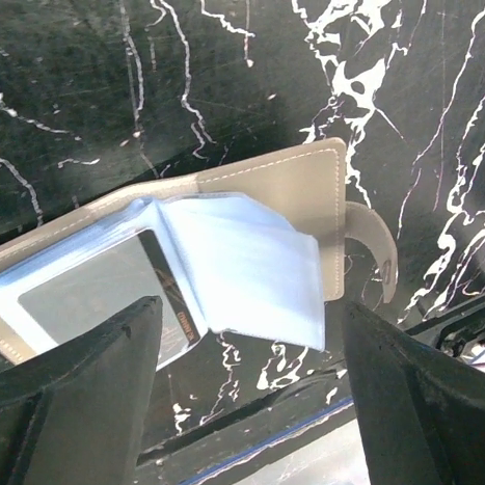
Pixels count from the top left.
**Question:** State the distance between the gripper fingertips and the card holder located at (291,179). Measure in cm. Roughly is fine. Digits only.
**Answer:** 6

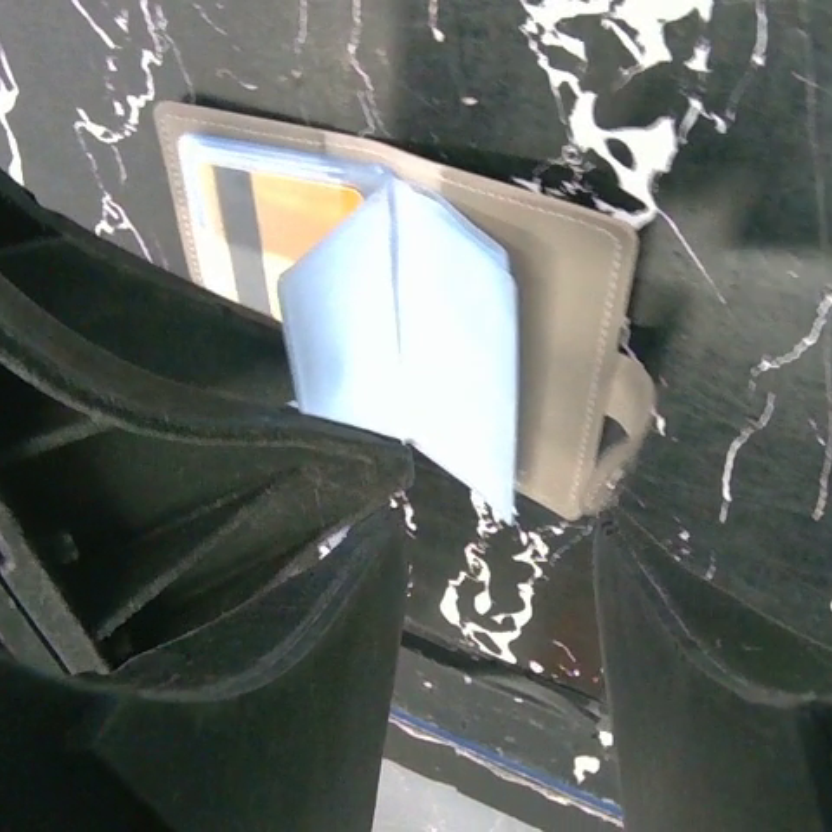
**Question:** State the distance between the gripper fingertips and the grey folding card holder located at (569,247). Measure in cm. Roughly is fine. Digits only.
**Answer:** 9

